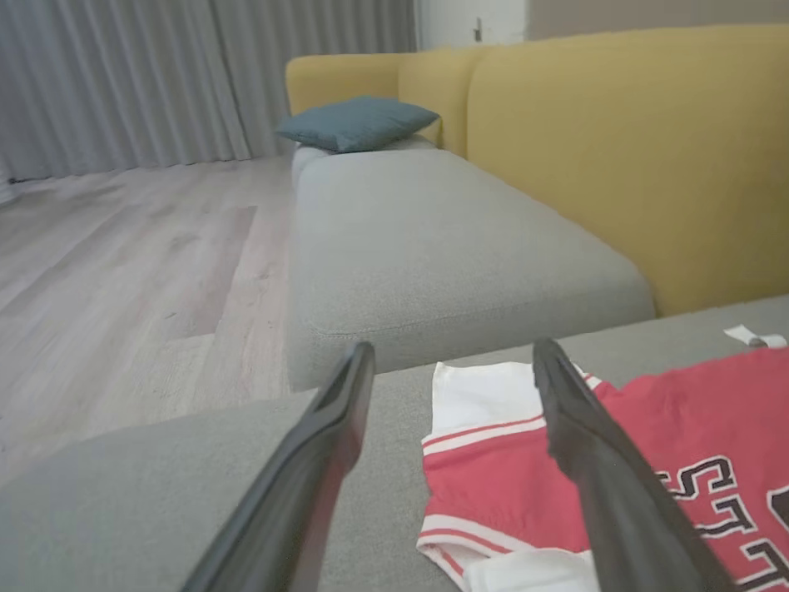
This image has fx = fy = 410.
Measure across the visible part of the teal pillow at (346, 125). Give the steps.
Real size ~ 61.9 cm
Opposite edges: (280, 135), (434, 113)
Size in the image = sqrt((434 - 280)**2 + (135 - 113)**2) = 156 px
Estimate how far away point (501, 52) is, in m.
1.217
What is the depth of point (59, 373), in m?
0.968
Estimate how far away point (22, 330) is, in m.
1.125
